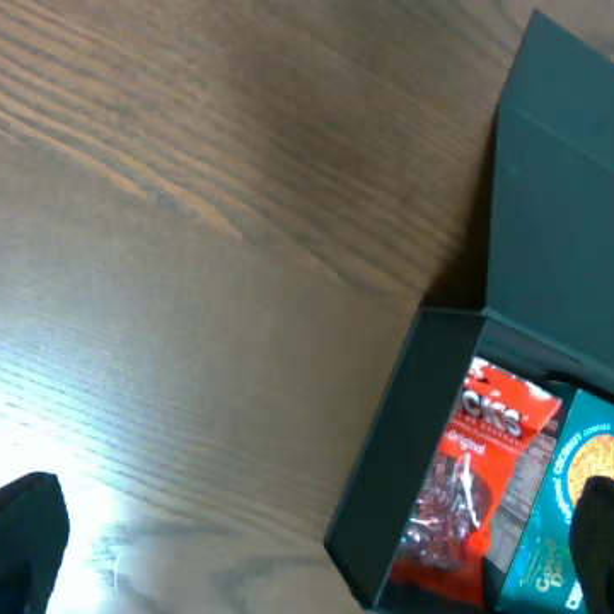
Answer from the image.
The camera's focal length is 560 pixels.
**Question:** Right or left: which way to slide the gripper toward the teal box located at (608, 434)?
**Answer:** Right

**Question:** After a 15 centimetres push forward along its pointing axis, is the end effector still shy of the teal box located at (608, 434)?
**Answer:** Yes

